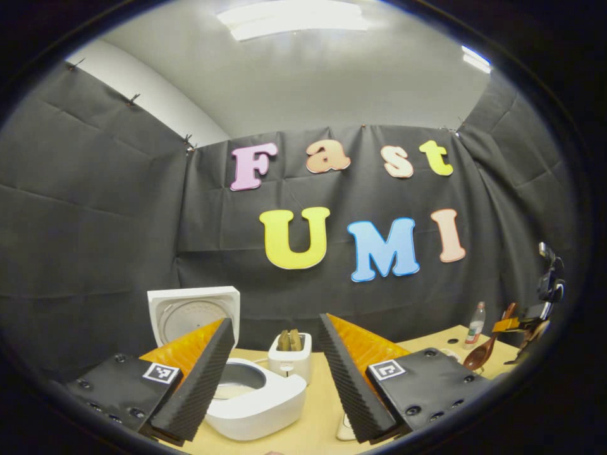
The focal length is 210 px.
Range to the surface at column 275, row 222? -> around 100.7 centimetres
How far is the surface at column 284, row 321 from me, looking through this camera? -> around 88.0 centimetres
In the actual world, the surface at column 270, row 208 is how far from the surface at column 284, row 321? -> around 66.3 centimetres
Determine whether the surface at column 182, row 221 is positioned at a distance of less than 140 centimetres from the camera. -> yes
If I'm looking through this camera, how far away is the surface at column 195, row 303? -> around 41.2 centimetres
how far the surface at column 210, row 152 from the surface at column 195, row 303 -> around 121.1 centimetres
